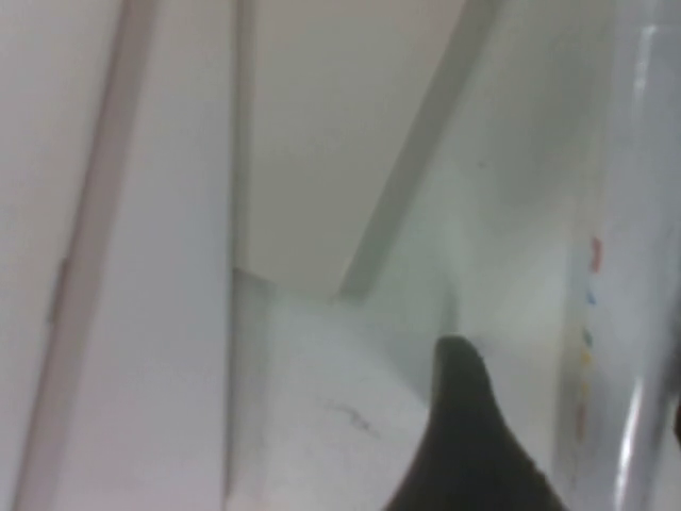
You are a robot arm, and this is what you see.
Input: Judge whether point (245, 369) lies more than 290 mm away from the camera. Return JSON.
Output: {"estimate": false}
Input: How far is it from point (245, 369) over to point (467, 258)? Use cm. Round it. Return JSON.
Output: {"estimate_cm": 5}
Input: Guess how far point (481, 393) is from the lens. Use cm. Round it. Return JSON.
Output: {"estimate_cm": 9}
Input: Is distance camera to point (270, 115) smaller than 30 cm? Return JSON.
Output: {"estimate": true}
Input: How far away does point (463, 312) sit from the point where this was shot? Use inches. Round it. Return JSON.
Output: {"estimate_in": 5}
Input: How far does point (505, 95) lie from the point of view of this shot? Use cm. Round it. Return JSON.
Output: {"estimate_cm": 12}
